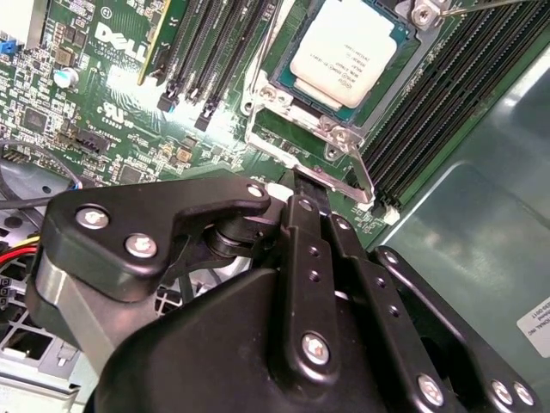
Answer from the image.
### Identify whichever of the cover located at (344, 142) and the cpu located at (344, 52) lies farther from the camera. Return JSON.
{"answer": "cover"}

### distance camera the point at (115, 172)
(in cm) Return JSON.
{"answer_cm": 20.8}

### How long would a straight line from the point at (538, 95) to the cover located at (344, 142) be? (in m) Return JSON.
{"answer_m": 0.100}

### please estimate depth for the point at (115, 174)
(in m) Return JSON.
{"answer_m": 0.209}

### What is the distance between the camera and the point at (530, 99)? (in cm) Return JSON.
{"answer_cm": 17.5}

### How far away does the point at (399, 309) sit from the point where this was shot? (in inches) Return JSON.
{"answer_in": 3.4}

